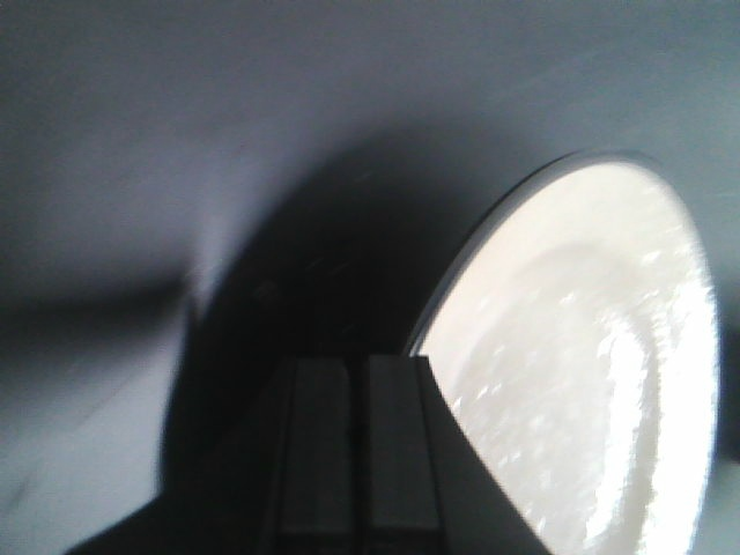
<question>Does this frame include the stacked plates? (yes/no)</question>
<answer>No</answer>
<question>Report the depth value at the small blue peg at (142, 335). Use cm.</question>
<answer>I can't see the small blue peg here.</answer>
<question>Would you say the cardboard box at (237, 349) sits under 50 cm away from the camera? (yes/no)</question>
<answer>I can't see the cardboard box here.</answer>
